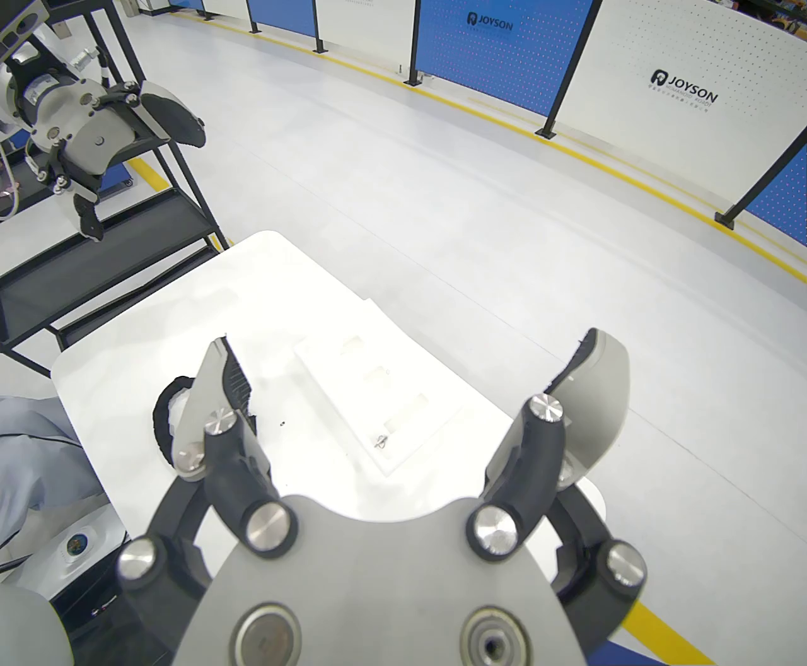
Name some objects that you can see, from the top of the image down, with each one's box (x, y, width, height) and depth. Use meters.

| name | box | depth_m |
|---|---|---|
| blue partition panel | [416, 0, 175, 115] | 2.007 |
| white partition panel | [316, 0, 99, 66] | 2.486 |
| small metal part | [529, 394, 34, 29] | 0.082 |
| small metal part | [204, 407, 32, 28] | 0.085 |
| small metal part | [173, 441, 32, 33] | 0.080 |
| small metal part | [246, 501, 45, 51] | 0.054 |
| small metal part | [473, 505, 45, 51] | 0.054 |
| small metal part | [117, 537, 39, 44] | 0.059 |
| small metal part | [606, 542, 41, 46] | 0.059 |

